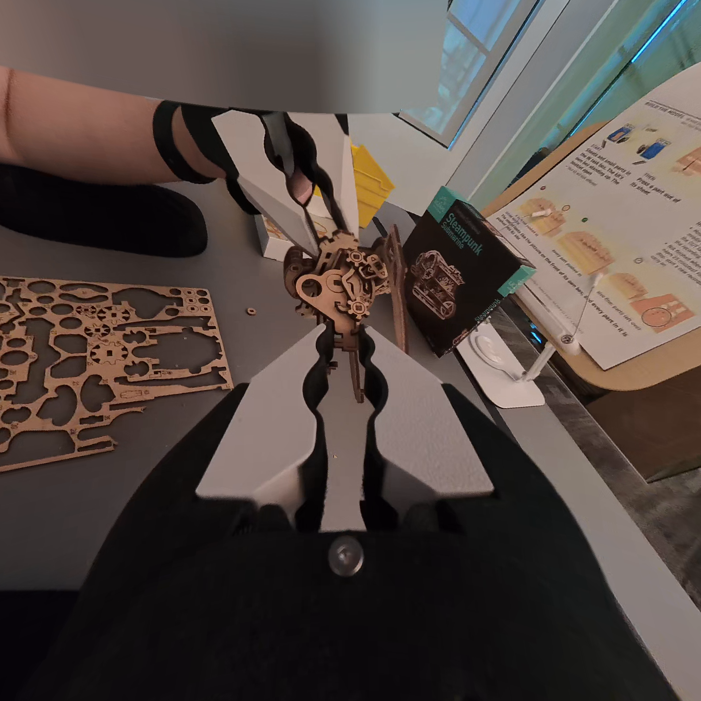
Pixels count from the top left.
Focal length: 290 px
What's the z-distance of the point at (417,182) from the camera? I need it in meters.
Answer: ~3.197 meters
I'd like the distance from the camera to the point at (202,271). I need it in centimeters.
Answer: ~34.3 centimeters
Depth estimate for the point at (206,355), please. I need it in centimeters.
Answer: ~27.6 centimeters
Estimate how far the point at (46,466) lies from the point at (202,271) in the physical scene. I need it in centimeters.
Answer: ~23.2 centimeters
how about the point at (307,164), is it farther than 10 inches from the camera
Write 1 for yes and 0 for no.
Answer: 0
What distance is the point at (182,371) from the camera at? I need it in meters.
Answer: ~0.251 meters
